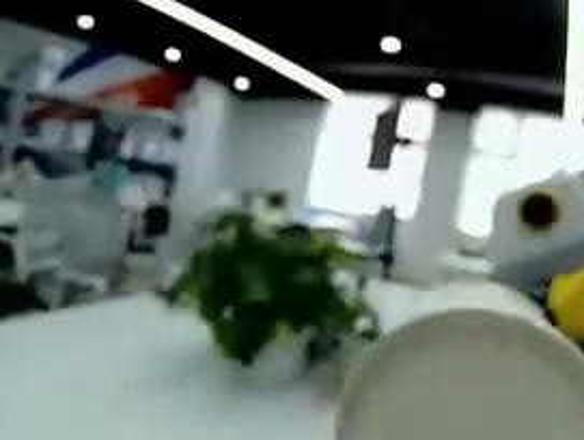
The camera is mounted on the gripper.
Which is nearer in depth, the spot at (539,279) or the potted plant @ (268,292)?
The spot at (539,279)
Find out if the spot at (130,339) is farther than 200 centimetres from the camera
No
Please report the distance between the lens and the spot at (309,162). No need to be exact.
632 centimetres
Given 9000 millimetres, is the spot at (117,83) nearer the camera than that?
Yes
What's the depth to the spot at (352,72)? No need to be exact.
548 centimetres
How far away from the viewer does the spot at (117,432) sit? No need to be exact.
60 centimetres
